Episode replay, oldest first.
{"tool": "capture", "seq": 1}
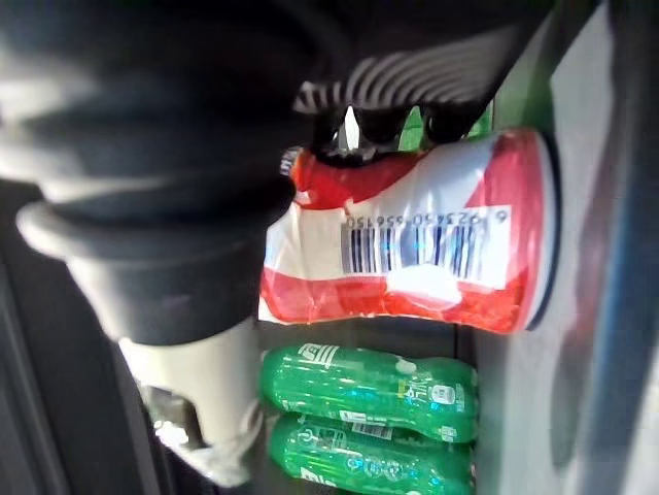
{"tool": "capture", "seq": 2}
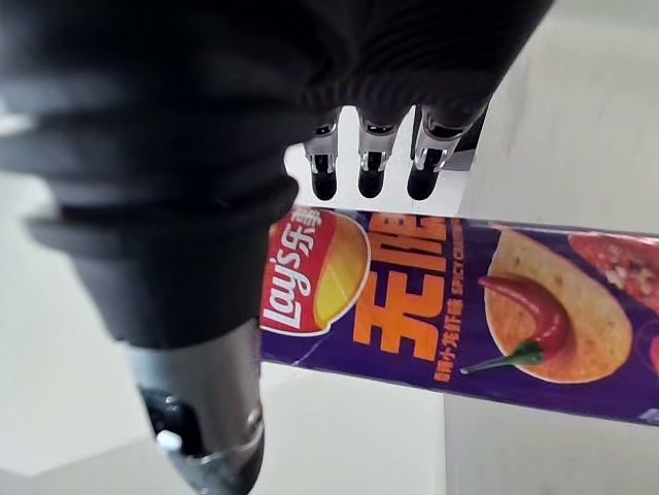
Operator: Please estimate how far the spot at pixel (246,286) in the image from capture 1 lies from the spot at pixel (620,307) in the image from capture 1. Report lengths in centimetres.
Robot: 7.0 cm
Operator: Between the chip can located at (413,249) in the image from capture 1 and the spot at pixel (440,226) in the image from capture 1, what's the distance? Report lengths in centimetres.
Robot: 0.9 cm
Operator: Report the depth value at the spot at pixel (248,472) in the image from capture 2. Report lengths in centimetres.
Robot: 8.4 cm
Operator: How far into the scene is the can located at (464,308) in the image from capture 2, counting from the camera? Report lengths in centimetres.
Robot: 12.4 cm
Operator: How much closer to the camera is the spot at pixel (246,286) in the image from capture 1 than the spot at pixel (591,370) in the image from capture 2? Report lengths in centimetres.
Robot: 4.9 cm
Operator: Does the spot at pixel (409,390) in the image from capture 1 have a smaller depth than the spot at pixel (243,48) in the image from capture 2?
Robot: no
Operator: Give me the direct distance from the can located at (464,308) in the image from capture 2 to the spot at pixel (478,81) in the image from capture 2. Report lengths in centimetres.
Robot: 8.1 cm
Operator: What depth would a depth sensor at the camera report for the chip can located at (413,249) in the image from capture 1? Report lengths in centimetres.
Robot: 8.8 cm
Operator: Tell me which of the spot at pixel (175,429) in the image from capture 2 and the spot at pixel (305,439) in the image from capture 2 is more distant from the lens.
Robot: the spot at pixel (305,439) in the image from capture 2
